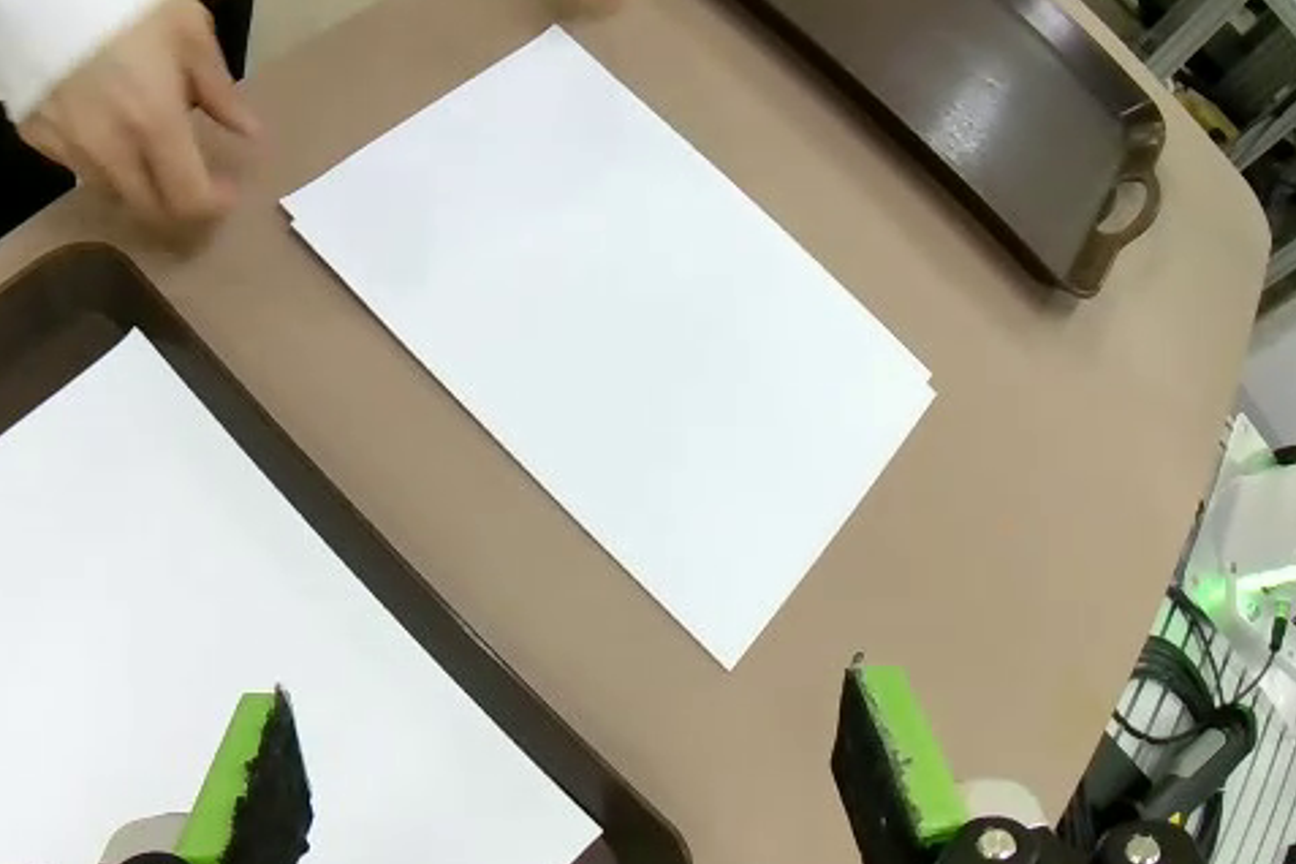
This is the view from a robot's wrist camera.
est. length of the paper at column 577, row 273:
30.7 centimetres
the paper at column 577, row 273 camera distance:
49.6 centimetres
